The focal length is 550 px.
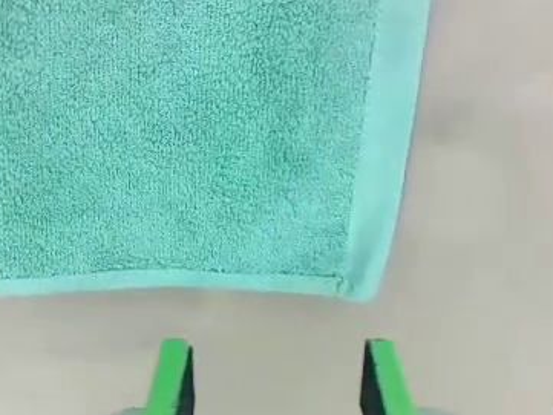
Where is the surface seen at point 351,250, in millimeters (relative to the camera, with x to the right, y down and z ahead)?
(30, 17, 218)

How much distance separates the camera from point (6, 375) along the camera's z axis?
0.233 meters

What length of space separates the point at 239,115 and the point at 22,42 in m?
0.084

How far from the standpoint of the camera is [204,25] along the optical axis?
184 mm

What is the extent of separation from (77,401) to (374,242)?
0.156 metres

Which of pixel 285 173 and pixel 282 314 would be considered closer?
pixel 285 173

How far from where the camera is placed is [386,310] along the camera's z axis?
0.769 feet

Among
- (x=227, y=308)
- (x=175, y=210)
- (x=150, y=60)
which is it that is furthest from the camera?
(x=227, y=308)

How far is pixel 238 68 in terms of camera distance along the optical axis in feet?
0.624

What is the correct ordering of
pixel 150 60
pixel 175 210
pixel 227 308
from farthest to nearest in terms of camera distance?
pixel 227 308
pixel 175 210
pixel 150 60

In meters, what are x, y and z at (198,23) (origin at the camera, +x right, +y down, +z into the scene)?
(-0.027, -0.064, 0.183)

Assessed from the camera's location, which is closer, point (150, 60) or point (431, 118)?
point (150, 60)

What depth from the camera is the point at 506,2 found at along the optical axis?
193mm

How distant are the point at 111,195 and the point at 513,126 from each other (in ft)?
0.529

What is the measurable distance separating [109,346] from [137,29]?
13.5 cm

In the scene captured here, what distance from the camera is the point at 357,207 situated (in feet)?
0.701

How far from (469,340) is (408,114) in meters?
0.113

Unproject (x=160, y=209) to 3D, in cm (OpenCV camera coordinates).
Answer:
(-4.4, 0.0, 20.6)

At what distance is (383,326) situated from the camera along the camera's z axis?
0.779ft

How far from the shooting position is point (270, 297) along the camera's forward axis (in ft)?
0.747

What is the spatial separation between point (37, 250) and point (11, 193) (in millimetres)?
24

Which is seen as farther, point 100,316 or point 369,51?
point 100,316

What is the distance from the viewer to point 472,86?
0.668ft
